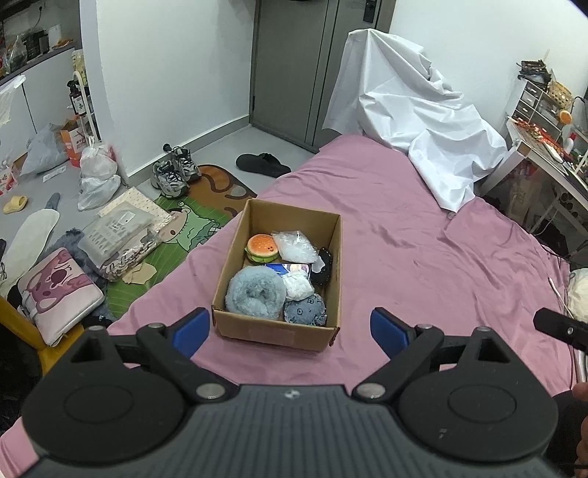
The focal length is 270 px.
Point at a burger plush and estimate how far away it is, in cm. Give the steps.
Position in the image: (262, 247)
Opposite edges: (245, 252), (276, 245)
Size in pixels = sqrt((276 - 245)^2 + (252 - 245)^2) = 32 px
Real size: about 5.0 cm
Distance = focal length * real size / size in pixels = 270 * 5.0 / 32 = 42.2 cm
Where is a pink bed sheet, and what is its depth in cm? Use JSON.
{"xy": [423, 250], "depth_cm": 50.3}
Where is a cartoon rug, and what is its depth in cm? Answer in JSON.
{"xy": [191, 224], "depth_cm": 107.8}
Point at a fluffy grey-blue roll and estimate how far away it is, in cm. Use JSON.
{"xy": [255, 292], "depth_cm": 34.6}
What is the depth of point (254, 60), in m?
1.360
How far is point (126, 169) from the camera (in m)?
1.134
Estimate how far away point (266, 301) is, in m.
0.356
